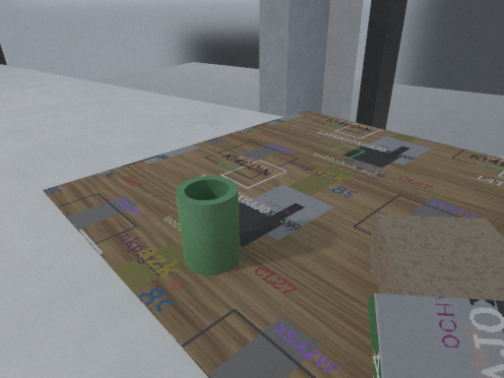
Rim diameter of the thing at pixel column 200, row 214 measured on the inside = 23 millimeters
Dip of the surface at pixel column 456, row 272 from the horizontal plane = 0°
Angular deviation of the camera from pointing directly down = 62°
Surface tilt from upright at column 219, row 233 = 0°
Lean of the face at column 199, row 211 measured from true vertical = 0°
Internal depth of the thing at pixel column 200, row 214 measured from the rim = 40 millimeters
